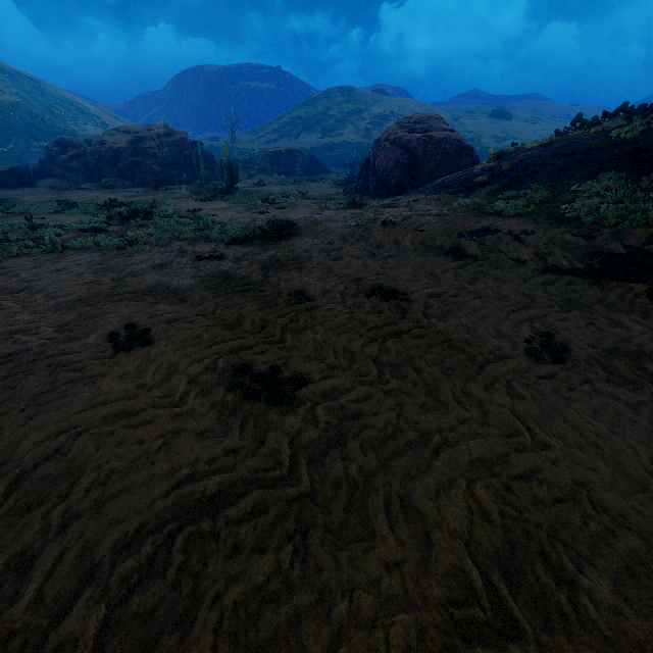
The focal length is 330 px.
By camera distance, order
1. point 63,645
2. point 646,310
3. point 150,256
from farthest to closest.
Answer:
1. point 150,256
2. point 646,310
3. point 63,645

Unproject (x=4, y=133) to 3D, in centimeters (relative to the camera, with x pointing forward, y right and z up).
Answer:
(4594, -4529, 2720)

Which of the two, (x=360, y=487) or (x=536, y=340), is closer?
(x=360, y=487)

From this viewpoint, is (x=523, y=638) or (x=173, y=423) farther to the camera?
(x=173, y=423)

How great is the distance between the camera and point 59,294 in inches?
223

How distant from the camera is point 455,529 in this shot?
6.66ft

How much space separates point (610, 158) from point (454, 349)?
8.84m

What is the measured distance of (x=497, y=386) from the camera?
10.6 ft

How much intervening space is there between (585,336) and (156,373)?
16.5 ft

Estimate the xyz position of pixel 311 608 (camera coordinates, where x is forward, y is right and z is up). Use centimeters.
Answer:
(168, -8, -145)

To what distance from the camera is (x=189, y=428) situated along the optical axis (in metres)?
2.81

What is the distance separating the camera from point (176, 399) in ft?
10.3

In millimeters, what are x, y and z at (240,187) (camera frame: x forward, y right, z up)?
(27266, -7200, 11630)

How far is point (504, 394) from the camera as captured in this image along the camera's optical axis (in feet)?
10.3

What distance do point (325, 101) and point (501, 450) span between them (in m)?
95.0

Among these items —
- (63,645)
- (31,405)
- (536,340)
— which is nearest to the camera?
(63,645)

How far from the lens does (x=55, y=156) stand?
92.3 ft

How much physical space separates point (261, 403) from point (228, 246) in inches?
262

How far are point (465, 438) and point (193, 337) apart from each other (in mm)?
3336

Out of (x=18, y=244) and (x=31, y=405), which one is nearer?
(x=31, y=405)

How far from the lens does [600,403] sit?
3023mm

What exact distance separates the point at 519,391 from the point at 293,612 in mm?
2677

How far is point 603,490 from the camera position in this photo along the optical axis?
2.27 m
